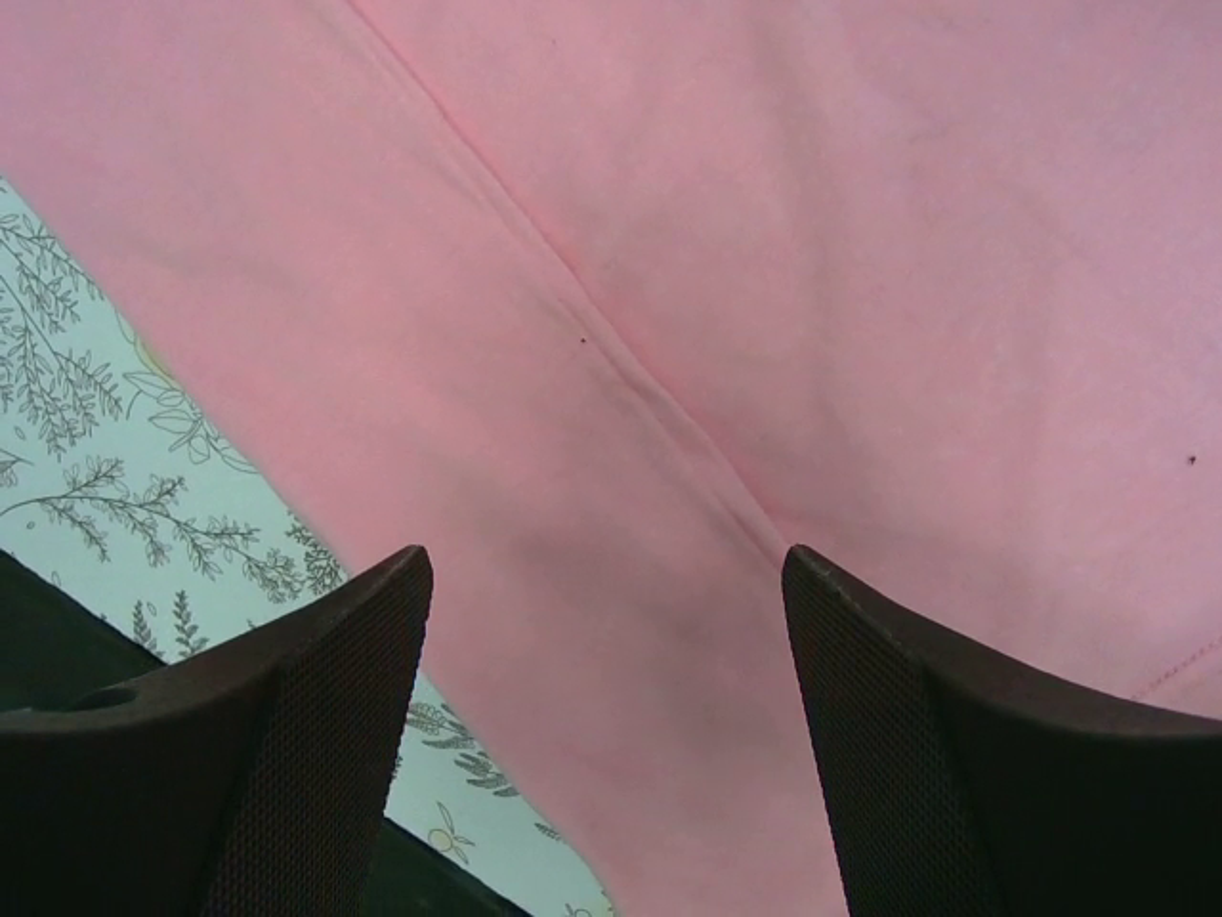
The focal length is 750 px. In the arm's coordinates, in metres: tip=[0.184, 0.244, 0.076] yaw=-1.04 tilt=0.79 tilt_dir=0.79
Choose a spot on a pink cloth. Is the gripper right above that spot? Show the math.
Pink cloth: at (600, 300)
Where the gripper would land: (666, 510)
Gap right in the image ≈ -0.018 m
Gap up in the image ≈ 0.058 m
Image right, in the arm's axes = (cos(yaw), sin(yaw)) = (cos(-1.04), sin(-1.04)) = (0.506, -0.862)
Image up, in the arm's axes = (-sin(yaw), cos(yaw)) = (0.862, 0.506)
Move = gap right · image right + gap up · image up = -0.018 · (0.506, -0.862) + 0.058 · (0.862, 0.506) = (0.041, 0.045) m
Target = tip + move = (0.184, 0.244) + (0.041, 0.045) = (0.225, 0.289) m
Distance to move = √(0.041² + 0.045²) = 0.061 m
Lined up (within 0.02 m)? 0.061 ≥ 0.02, so no
